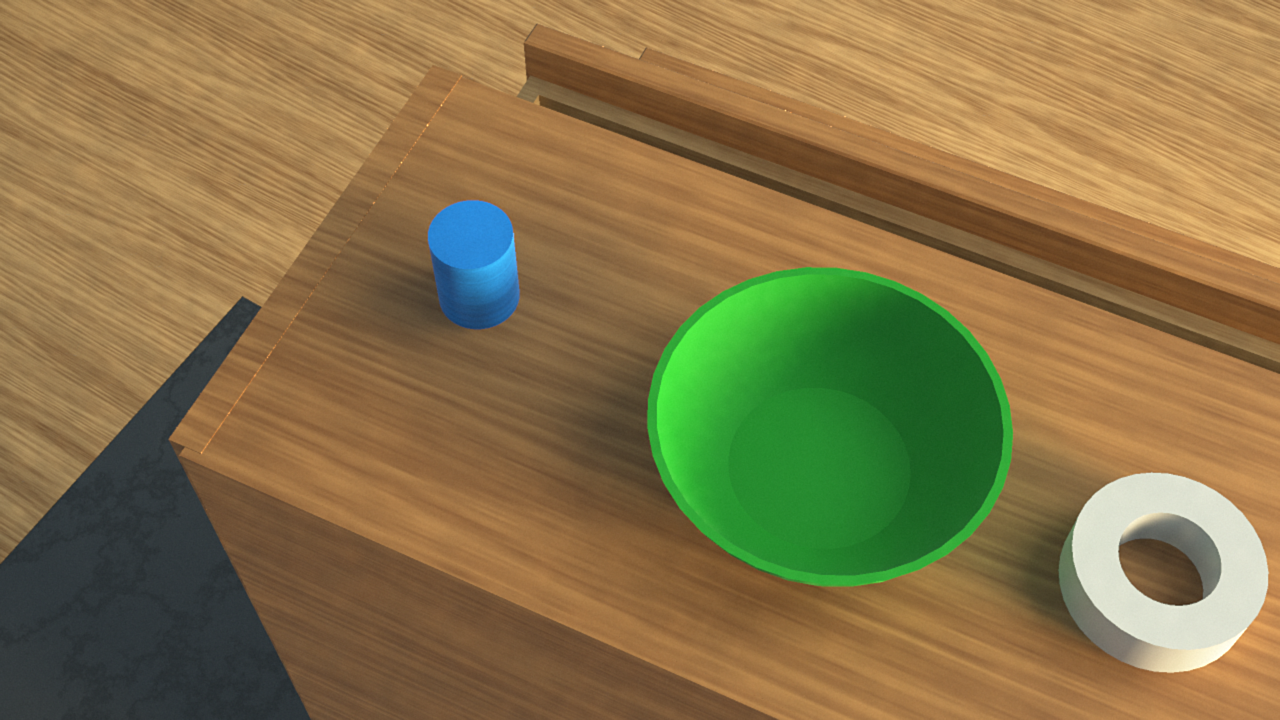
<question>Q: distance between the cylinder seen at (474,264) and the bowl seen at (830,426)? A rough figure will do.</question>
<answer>About 132 mm</answer>
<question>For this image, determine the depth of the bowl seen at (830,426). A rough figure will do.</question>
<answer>About 546 mm</answer>
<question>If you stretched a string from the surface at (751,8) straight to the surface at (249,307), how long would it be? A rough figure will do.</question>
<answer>About 1467 mm</answer>
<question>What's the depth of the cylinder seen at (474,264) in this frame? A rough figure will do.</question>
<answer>About 540 mm</answer>
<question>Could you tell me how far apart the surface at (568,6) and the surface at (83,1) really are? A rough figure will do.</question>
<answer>About 786 mm</answer>
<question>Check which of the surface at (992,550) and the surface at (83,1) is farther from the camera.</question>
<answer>The surface at (83,1)</answer>
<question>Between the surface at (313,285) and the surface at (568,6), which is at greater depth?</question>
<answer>The surface at (568,6)</answer>
